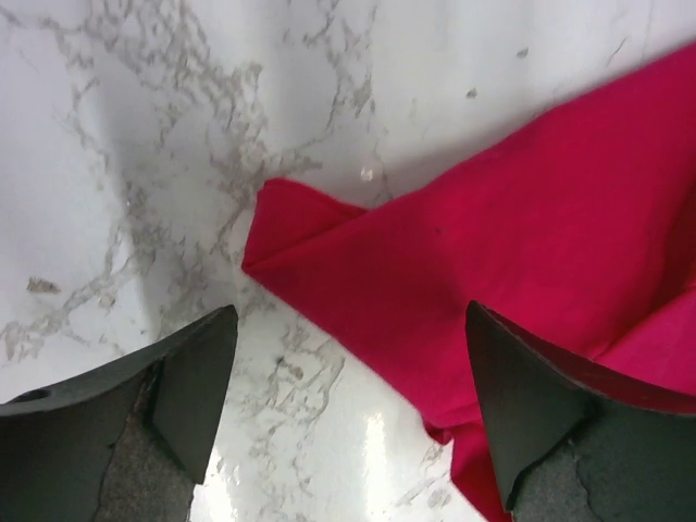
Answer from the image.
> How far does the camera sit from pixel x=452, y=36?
Roughly 5.5 in from the viewpoint.
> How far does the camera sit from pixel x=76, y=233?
Roughly 5.2 in from the viewpoint.
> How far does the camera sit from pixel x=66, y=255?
Roughly 5.2 in from the viewpoint.
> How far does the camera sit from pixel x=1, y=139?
Roughly 4.7 in from the viewpoint.
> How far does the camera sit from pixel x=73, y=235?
Roughly 5.2 in from the viewpoint.
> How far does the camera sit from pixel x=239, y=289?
Roughly 5.9 in from the viewpoint.
